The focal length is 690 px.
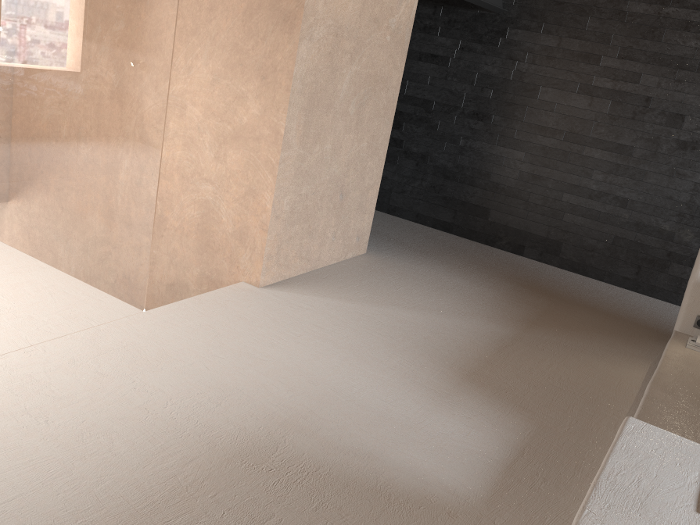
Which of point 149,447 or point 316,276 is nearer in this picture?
point 149,447

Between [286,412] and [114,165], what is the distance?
1445 millimetres

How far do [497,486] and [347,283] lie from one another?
2.26 metres

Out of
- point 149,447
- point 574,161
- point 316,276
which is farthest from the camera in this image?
point 574,161

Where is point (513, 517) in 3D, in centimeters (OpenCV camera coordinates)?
(64, 100, 273)

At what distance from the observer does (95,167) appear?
3253 mm

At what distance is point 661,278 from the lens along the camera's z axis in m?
6.01

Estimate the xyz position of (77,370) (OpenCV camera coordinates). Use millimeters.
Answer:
(-1235, 490, 3145)

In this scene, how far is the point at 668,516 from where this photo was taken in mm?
1904

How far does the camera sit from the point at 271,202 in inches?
171

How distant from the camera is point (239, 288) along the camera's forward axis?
445 centimetres

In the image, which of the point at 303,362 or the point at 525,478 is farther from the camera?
the point at 303,362

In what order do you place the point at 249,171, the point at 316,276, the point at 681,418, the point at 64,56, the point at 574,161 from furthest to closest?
the point at 574,161
the point at 316,276
the point at 249,171
the point at 681,418
the point at 64,56

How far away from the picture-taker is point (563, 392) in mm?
3898

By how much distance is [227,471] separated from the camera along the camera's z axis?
2.67 meters

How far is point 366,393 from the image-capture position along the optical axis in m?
3.46

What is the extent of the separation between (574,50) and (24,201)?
188 inches

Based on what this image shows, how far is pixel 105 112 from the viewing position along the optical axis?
3.20 meters

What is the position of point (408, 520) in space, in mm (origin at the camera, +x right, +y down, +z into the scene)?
(218, 959, 2595)

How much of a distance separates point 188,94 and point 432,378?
243cm

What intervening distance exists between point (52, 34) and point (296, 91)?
1.61 meters

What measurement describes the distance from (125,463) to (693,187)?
504cm

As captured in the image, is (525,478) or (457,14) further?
(457,14)
